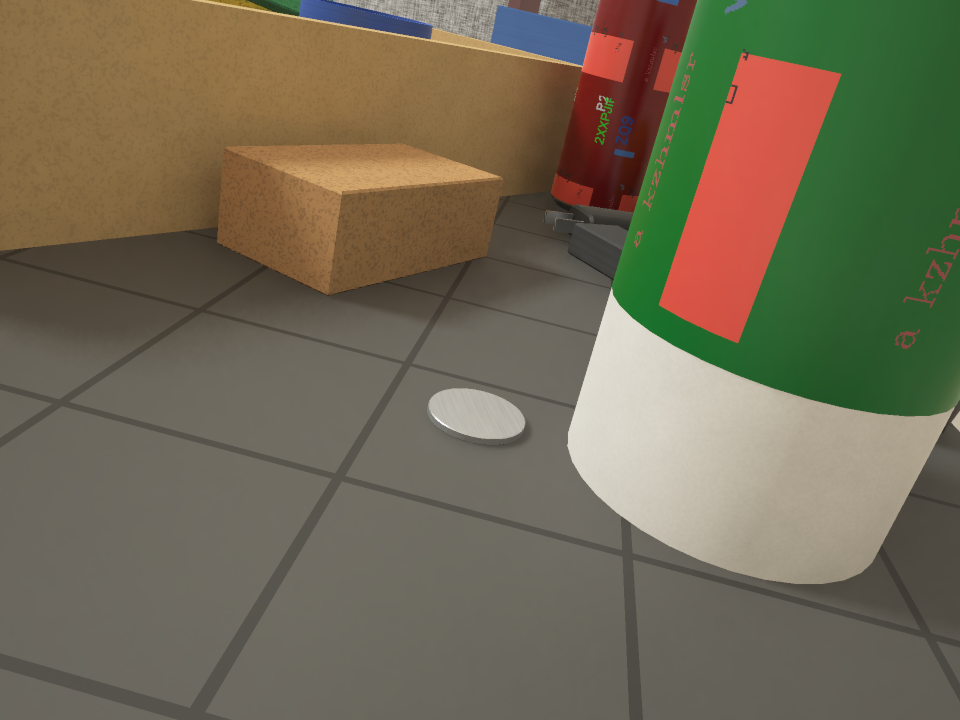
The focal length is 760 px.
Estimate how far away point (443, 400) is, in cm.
18.9
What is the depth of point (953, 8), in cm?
11.2
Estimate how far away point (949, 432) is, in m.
0.25
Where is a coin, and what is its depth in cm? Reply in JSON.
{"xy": [476, 416], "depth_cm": 18.5}
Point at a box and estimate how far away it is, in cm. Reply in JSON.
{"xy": [353, 211], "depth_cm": 23.4}
